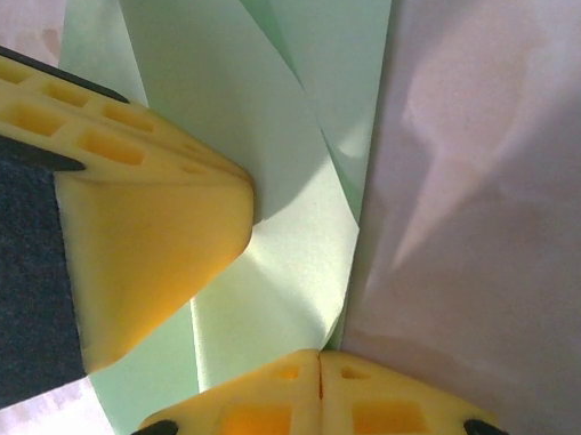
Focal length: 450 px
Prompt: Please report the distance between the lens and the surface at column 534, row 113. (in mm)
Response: 59

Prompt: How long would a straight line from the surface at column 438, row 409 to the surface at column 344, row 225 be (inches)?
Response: 1.3

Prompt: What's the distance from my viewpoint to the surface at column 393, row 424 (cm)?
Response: 7.3

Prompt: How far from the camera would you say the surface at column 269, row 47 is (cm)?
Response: 8.5

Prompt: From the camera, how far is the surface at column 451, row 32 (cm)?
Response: 6.3

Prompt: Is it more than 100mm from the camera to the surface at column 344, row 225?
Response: no

